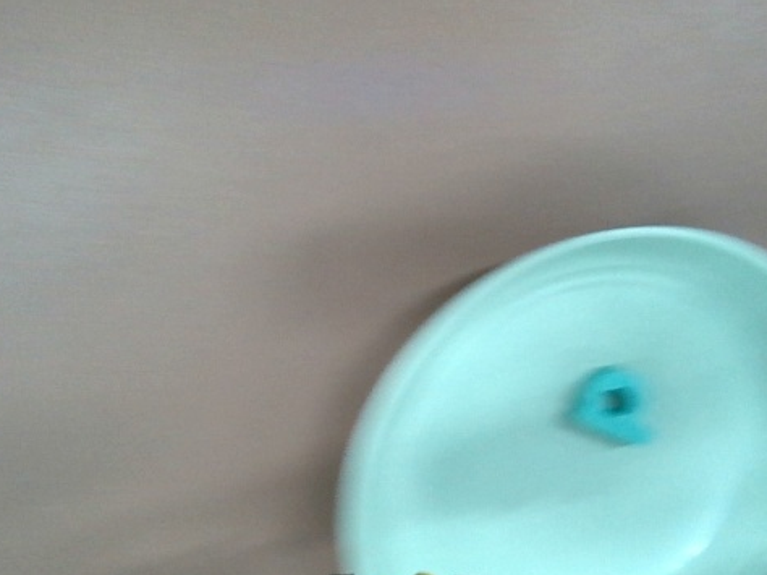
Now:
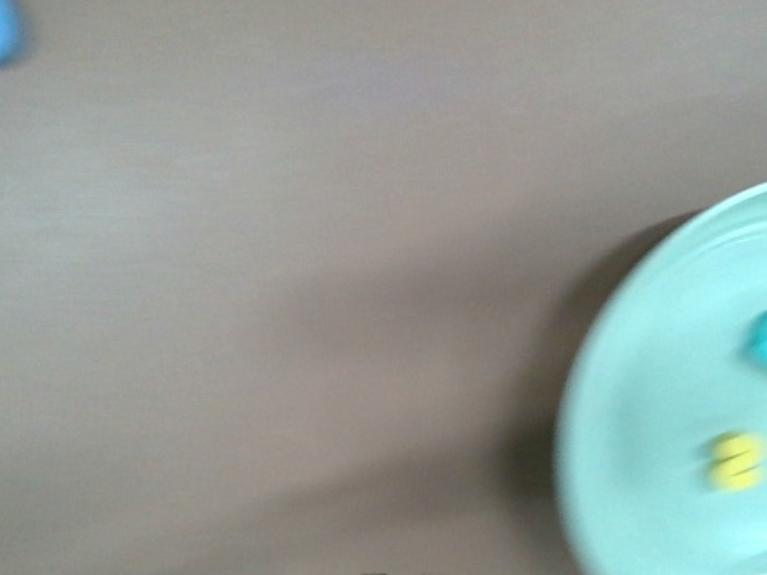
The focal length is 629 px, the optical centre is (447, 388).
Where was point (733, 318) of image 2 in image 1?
[554, 377]
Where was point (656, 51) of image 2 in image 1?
[466, 78]
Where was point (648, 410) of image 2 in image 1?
[456, 473]
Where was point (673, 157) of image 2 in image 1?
[488, 198]
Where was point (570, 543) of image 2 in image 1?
out of view
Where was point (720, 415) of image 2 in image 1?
[541, 479]
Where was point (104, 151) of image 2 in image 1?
out of view
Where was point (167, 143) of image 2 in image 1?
out of view
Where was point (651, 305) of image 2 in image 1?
[454, 363]
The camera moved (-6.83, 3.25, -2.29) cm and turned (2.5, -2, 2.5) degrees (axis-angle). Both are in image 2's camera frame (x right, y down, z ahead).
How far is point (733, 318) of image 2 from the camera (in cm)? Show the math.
In image 1: (554, 377)
Lens distortion: small
Without the rotation = (554, 377) rotated by (-2.5, 2, -2.5) degrees = (577, 399)
Disparity in x = 577 - 733 = -156 px
Pixels from centre = 577 - 447 = 130 px
Depth = (focal length * move right - pixels from centre * move ahead) / disparity = (629 * (-6.83) - 130 * (-2.29)) / (-156) = (-4296.07 - (-297.7)) / (-156) = -3998.37 / (-156) = 25.6 cm
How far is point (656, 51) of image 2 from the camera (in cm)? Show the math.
In image 1: (466, 78)
Lens distortion: small
Without the rotation = (466, 78) rotated by (-2.5, 2, -2.5) degrees = (475, 110)
Disparity in x = 475 - 656 = -181 px
Pixels from centre = 475 - 447 = 28 px
Depth = (focal length * move right - pixels from centre * move ahead) / disparity = (629 * (-6.83) - 28 * (-2.29)) / (-181) = (-4296.07 - (-64.12)) / (-181) = -4231.95 / (-181) = 23.4 cm
